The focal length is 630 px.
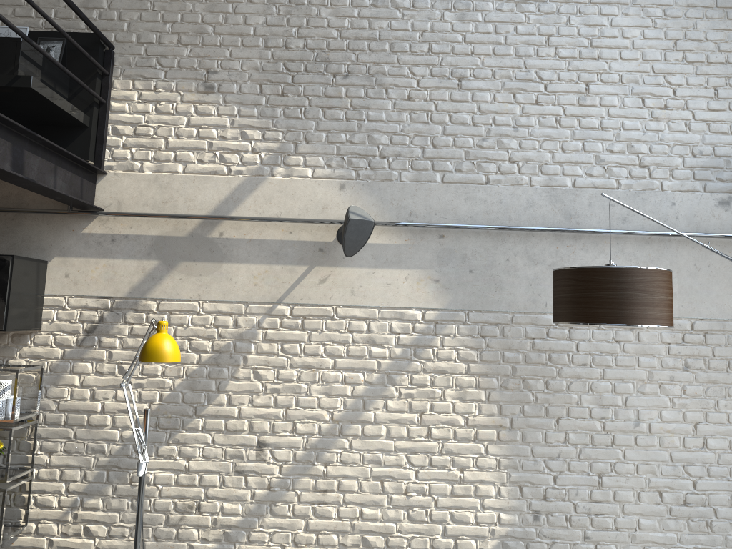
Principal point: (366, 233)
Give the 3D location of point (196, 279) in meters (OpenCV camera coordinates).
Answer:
(-1.04, 0.28, 3.88)

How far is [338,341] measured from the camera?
12.6 ft

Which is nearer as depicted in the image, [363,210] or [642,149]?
[363,210]

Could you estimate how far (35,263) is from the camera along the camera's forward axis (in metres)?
3.75

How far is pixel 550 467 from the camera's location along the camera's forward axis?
3.74 m

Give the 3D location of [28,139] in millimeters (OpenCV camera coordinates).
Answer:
(-1687, -471, 3160)

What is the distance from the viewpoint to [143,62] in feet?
13.3

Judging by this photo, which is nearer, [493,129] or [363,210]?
[363,210]

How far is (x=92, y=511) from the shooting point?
12.2ft

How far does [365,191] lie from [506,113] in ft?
3.38

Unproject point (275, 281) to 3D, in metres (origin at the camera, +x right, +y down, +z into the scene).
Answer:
(-0.55, 0.29, 3.88)

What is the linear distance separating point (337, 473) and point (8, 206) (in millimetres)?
2608

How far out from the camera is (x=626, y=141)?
158 inches

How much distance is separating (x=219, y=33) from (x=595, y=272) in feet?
9.02

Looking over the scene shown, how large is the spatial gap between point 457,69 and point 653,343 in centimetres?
208

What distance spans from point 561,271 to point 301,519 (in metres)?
2.09

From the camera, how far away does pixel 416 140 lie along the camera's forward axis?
4.00m

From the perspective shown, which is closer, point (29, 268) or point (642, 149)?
point (29, 268)

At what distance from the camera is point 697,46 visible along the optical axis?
161 inches

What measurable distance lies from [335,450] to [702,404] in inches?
87.0

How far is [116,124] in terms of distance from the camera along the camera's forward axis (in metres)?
4.02
